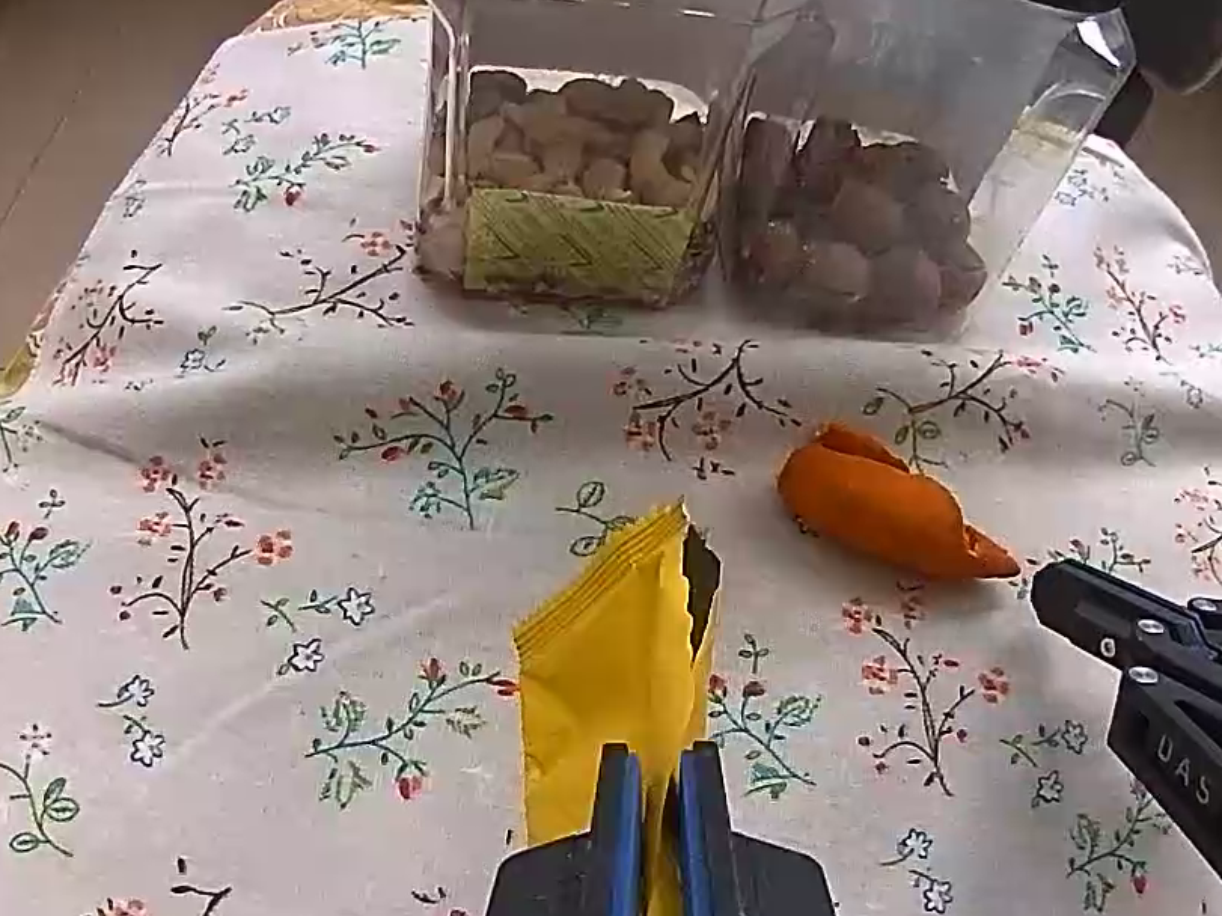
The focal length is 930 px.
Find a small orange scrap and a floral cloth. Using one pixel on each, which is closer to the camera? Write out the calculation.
Small orange scrap: at (841, 485), depth ~ 24.8 cm
Floral cloth: at (189, 731), depth ~ 20.0 cm
Compare the depths: 20.0 < 24.8
Closer to the camera: floral cloth
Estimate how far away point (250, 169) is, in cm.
28.5
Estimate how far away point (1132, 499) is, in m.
0.290
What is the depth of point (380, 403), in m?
0.241
